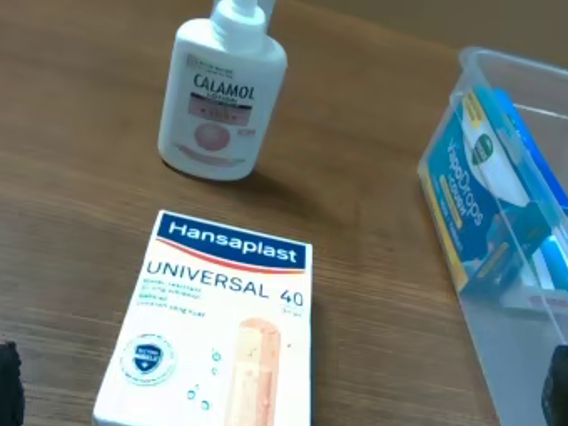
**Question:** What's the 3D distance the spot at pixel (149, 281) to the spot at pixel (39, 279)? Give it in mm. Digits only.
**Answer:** 68

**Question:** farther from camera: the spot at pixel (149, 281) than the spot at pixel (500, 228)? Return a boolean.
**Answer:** false

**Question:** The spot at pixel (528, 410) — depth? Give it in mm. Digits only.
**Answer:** 295

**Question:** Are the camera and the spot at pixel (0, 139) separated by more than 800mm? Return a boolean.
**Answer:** false

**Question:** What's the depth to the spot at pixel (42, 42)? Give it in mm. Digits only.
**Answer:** 403

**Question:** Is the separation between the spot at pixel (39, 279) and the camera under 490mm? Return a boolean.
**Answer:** true

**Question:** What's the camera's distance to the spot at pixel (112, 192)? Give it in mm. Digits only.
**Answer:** 320

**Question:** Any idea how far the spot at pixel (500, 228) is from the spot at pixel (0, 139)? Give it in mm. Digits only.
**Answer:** 299

